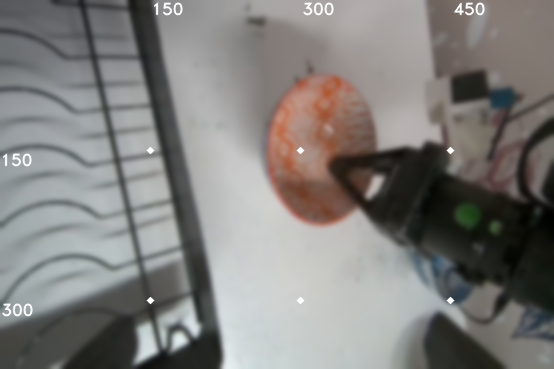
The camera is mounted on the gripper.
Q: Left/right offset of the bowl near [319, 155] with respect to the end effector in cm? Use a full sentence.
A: The lateral shift required before the jaws line up with the bowl near [319, 155] is 4.3 cm right.
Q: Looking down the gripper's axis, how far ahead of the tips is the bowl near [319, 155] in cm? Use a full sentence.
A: Counting only the direction the gripper points, the bowl near [319, 155] is ahead of the jaw tips by 19.7 cm.
